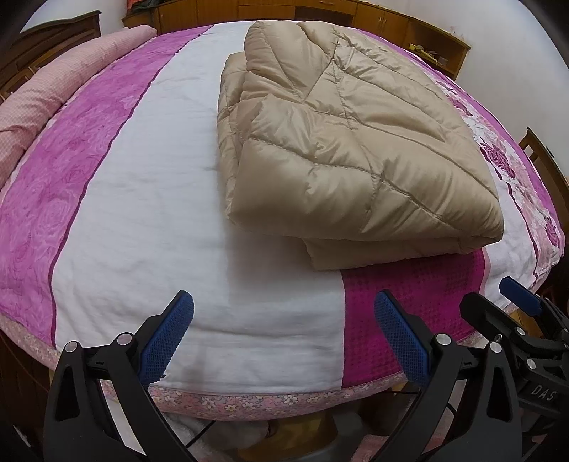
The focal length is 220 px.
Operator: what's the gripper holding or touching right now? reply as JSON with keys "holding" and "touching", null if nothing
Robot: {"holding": null, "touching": null}
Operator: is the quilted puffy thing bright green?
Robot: no, it's beige/tan
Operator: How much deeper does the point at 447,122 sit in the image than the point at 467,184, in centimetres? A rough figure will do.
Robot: 2 centimetres
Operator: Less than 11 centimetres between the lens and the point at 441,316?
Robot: no
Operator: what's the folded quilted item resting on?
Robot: on the bed
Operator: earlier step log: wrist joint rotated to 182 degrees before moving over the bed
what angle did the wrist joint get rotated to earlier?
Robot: 182 degrees
